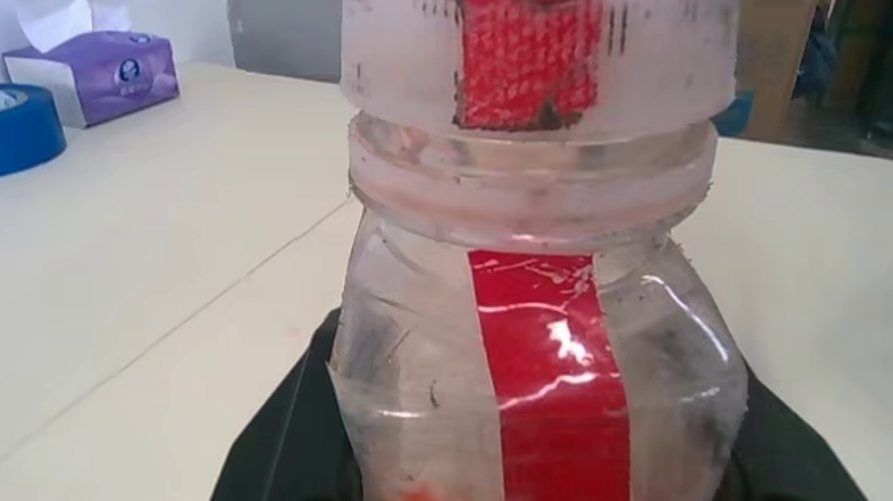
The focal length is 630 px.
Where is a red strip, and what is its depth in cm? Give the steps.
Position in the image: (555, 378)
Edges: (502, 446), (628, 432)
Size in pixels = sqrt((628 - 502)^2 + (446 - 432)^2) = 127 px
Real size: about 1.2 cm
Distance from the camera = focal length * real size / size in pixels = 630 * 1.2 / 127 = 6.0 cm
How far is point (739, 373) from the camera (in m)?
0.064
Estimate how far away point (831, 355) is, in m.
0.294
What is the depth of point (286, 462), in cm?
6.2
